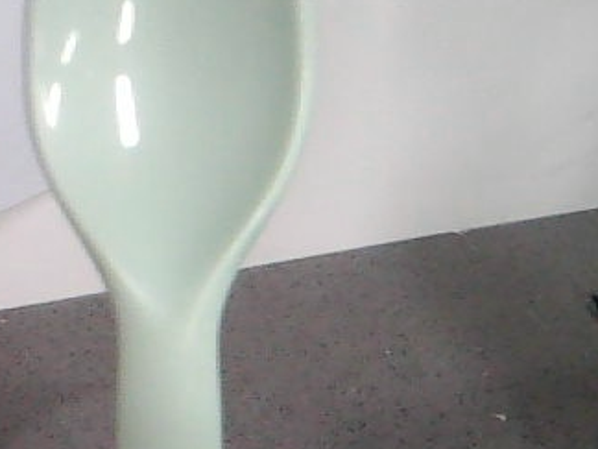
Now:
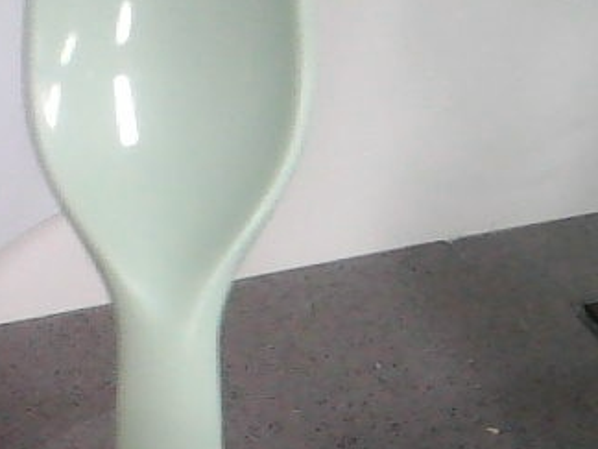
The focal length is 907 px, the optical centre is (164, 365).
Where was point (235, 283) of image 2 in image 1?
[245, 274]
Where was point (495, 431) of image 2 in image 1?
[502, 418]
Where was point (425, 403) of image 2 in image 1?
[434, 390]
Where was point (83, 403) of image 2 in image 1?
[98, 385]
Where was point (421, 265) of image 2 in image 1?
[432, 256]
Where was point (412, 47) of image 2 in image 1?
[426, 38]
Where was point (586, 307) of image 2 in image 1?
[595, 299]
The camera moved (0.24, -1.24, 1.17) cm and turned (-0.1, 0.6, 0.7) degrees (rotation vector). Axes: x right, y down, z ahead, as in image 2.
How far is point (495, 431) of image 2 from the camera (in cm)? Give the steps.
Same point in image 1: (502, 418)
Lens distortion: small
With the camera's turn undone = (502, 418) rotated by (0.1, -0.6, -0.7) degrees = (492, 412)
Disparity in y = 412 − 431 = -19 px
Pixels from centre = 412 − 365 = 47 px
Depth = (focal length × move down − pixels from centre × move ahead) ÷ disparity = (907 × (-1.24) − 47 × 1.17) ÷ (-19) = (-1124.68 − 54.99) ÷ (-19) = -1179.67 ÷ (-19) = 62.1 cm
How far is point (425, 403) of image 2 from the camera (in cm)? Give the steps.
Same point in image 1: (434, 390)
Lens distortion: small
With the camera's turn undone = (434, 390) rotated by (0.1, -0.6, -0.7) degrees = (424, 385)
Disparity in y = 385 − 403 = -18 px
Pixels from centre = 385 − 365 = 20 px
Depth = (focal length × move down − pixels from centre × move ahead) ÷ disparity = (907 × (-1.24) − 20 × 1.17) ÷ (-18) = (-1124.68 − 23.4) ÷ (-18) = -1148.08 ÷ (-18) = 63.8 cm
